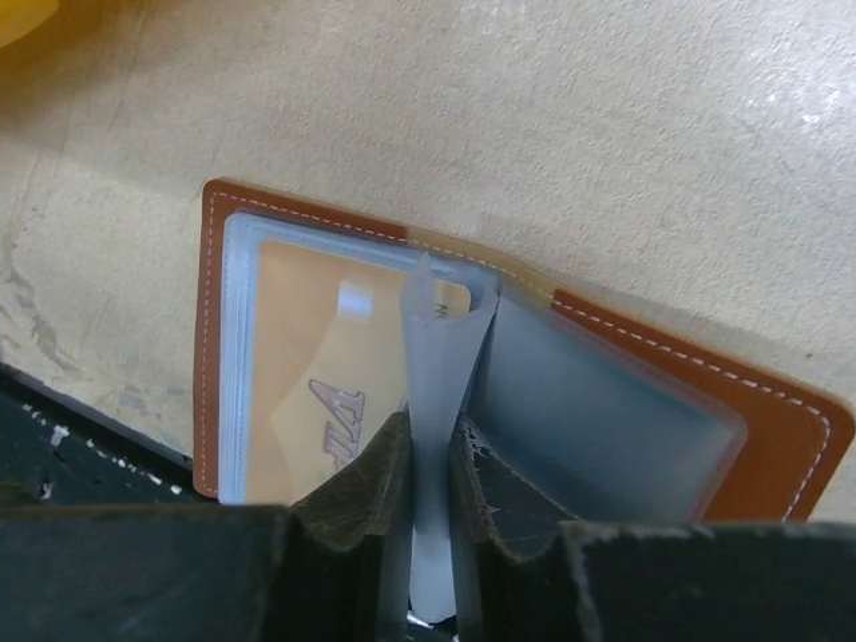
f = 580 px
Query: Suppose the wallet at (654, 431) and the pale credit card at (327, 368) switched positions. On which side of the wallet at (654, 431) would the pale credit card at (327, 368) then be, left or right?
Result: right
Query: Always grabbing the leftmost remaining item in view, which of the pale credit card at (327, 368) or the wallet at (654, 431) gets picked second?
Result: the wallet
